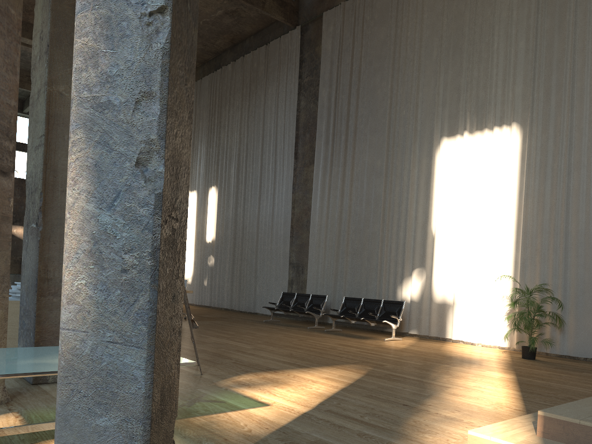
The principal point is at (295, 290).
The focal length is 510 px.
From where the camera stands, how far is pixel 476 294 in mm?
10342

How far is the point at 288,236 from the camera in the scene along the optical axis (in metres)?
15.1

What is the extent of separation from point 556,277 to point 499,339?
1.62m

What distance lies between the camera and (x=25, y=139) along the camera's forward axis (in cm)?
4983

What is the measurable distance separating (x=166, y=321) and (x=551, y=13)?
1063 cm

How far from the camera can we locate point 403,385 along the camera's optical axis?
18.8ft

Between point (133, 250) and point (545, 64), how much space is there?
404 inches

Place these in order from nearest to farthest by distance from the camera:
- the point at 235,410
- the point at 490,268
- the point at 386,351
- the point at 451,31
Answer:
the point at 235,410 → the point at 386,351 → the point at 490,268 → the point at 451,31

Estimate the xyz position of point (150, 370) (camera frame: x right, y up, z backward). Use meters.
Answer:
(-0.47, -0.26, -1.66)

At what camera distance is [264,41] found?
54.5 ft

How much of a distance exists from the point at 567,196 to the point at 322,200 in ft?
21.2

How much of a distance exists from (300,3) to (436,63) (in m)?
6.08

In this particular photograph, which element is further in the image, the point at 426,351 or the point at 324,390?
the point at 426,351

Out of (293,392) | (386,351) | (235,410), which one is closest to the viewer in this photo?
(235,410)

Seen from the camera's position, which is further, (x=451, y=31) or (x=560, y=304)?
(x=451, y=31)

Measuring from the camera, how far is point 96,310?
166 cm

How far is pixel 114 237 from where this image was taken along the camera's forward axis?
165cm

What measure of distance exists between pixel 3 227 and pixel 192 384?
2237 mm

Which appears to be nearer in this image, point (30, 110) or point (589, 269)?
point (30, 110)

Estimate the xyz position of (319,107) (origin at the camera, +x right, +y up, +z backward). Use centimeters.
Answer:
(65, 513, -1421)

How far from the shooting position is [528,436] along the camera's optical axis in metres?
3.33

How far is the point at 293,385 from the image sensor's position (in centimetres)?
540

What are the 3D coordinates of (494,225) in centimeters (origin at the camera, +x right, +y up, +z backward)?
(396, 131, -1014)
